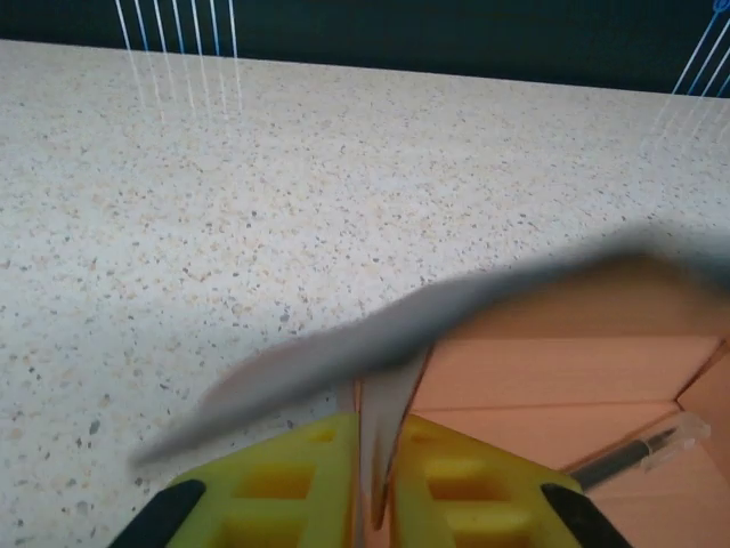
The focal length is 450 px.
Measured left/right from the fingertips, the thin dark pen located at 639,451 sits 0.105 m right.
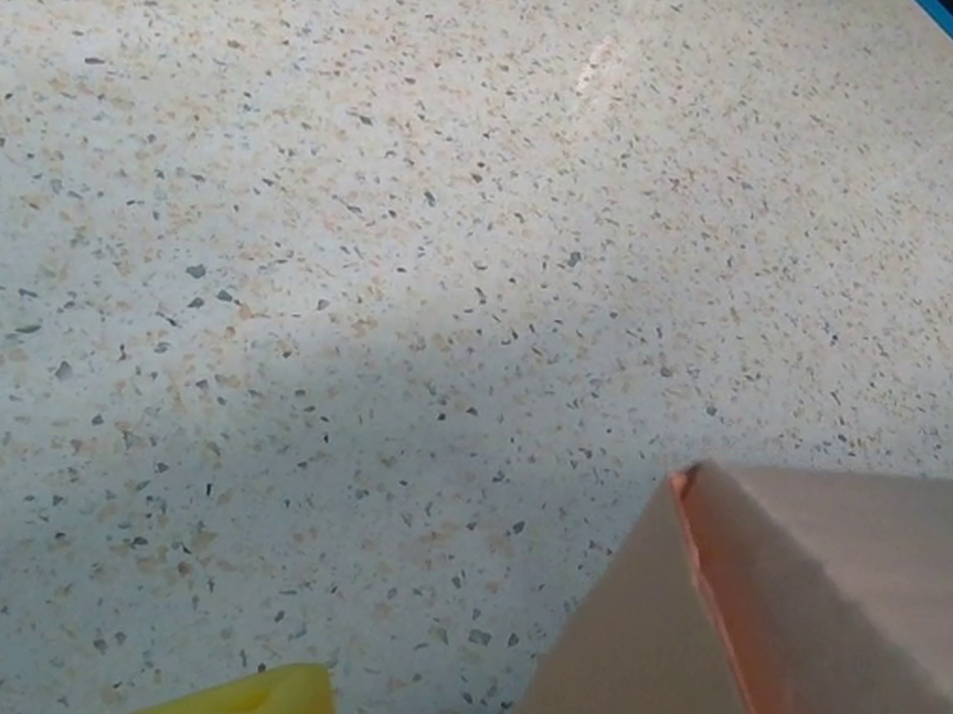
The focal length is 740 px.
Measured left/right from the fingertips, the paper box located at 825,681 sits 0.025 m right.
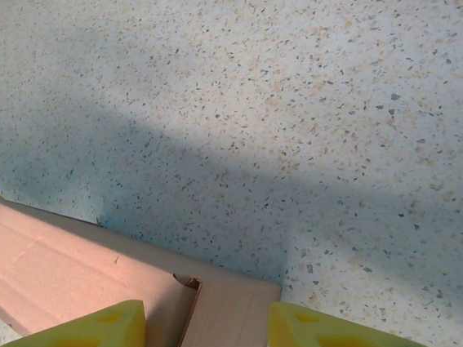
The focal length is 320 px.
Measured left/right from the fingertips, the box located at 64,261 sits 0.053 m left.
